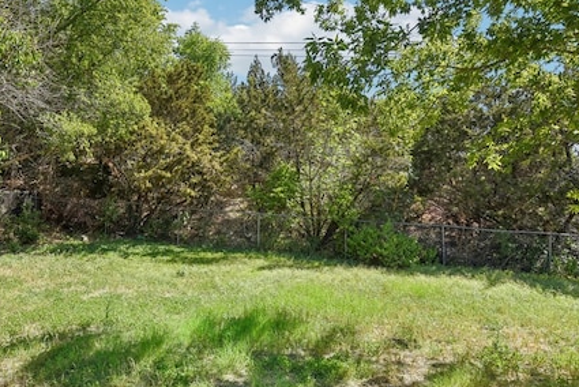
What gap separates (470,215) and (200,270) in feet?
24.0

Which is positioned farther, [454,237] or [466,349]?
[454,237]

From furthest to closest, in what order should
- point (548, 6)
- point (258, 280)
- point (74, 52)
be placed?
point (74, 52), point (258, 280), point (548, 6)

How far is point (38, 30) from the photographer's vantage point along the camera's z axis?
309 inches

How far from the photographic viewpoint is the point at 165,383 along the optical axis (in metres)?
3.36

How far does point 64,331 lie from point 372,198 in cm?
860

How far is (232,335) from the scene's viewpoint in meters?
4.56

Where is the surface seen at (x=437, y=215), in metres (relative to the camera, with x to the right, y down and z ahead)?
(3.87, 0.61, 13.06)

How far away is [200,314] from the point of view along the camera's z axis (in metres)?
5.25

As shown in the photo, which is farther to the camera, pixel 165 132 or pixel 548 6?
pixel 165 132

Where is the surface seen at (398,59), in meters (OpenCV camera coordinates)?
(1.01, -1.27, 4.66)

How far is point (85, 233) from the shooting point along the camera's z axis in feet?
41.5

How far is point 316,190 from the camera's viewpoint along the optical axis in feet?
38.9

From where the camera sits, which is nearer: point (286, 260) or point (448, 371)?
point (448, 371)

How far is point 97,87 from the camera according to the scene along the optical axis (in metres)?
10.4

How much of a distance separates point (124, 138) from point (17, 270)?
188 inches

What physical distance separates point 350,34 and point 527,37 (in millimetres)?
1228

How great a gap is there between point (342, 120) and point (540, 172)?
468 cm

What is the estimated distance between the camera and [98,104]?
33.4 feet

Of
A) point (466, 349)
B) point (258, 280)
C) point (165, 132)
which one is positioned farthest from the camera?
point (165, 132)

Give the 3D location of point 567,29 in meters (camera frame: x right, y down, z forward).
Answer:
(1.91, -1.14, 3.56)

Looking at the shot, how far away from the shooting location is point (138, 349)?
399cm

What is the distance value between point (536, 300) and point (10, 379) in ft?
23.3
